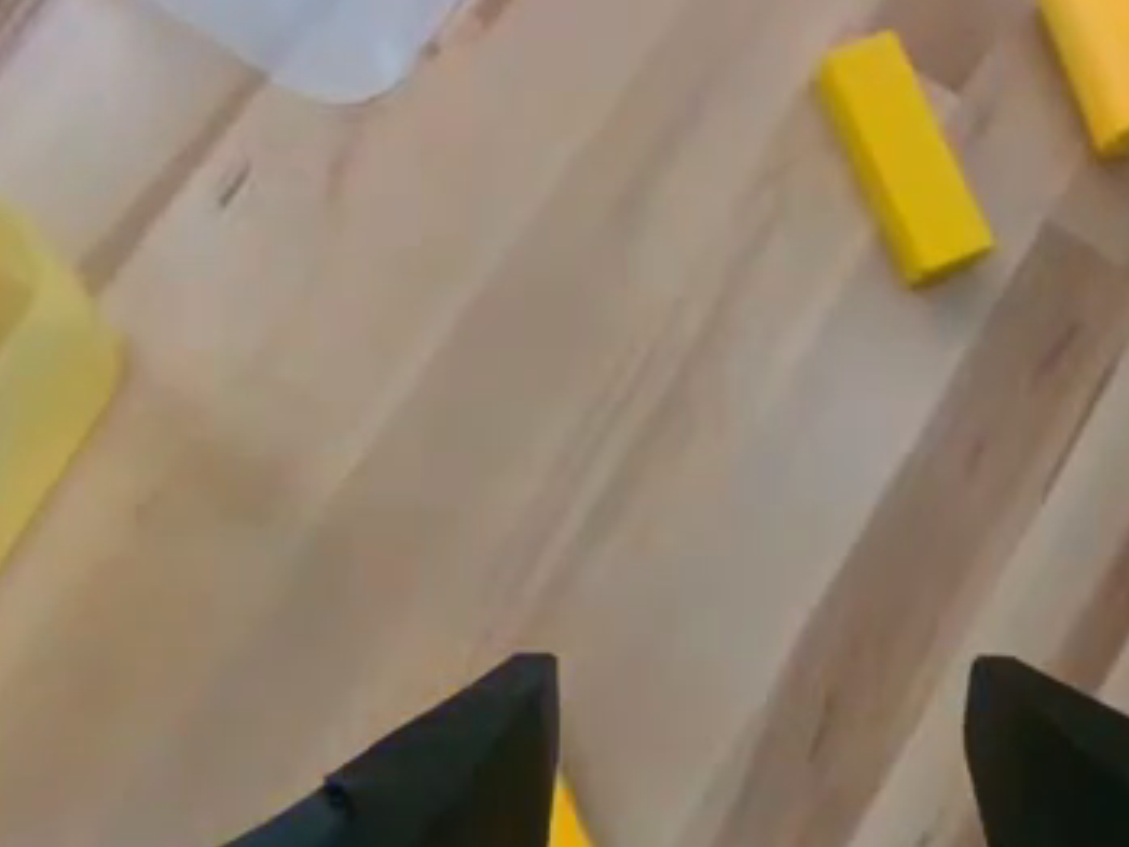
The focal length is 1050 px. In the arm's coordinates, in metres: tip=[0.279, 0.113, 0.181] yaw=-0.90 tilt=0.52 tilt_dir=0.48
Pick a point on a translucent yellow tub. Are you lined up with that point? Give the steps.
Translucent yellow tub: pixel (21, 334)
Going straight down, the gripper lands at: (651, 700)
Gap right in the picture ≈ -0.144 m
Gap up in the picture ≈ 0.080 m
Picture right, in the arm's axes = (cos(yaw), sin(yaw)) = (cos(-0.90), sin(-0.90)) = (0.622, -0.783)
Picture up, in the arm's axes = (-sin(yaw), cos(yaw)) = (0.783, 0.622)
Move = gap right × picture right + gap up × picture up = -0.144 × (0.622, -0.783) + 0.080 × (0.783, 0.622) = (-0.027, 0.163) m
Goal = tip + move = (0.279, 0.113) + (-0.027, 0.163) = (0.252, 0.276) m
Distance to move = √((-0.027)² + 0.163²) = 0.165 m
Lined up (within 0.02 m)? 0.165 ≥ 0.02, so no
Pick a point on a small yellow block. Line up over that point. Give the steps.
Small yellow block: pixel (884, 117)
Going straight down, the gripper lands at: (651, 700)
Gap right in the picture ≈ 0.070 m
Gap up in the picture ≈ 0.175 m
Picture right, in the arm's axes = (cos(yaw), sin(yaw)) = (cos(-0.90), sin(-0.90)) = (0.622, -0.783)
Picture up, in the arm's axes = (-sin(yaw), cos(yaw)) = (0.783, 0.622)
Move = gap right × picture right + gap up × picture up = 0.070 × (0.622, -0.783) + 0.175 × (0.783, 0.622) = (0.181, 0.054) m
Goal = tip + move = (0.279, 0.113) + (0.181, 0.054) = (0.460, 0.167) m
Distance to move = √(0.181² + 0.054²) = 0.189 m
Lined up already (within 0.02 m)? 0.189 ≥ 0.02, so no
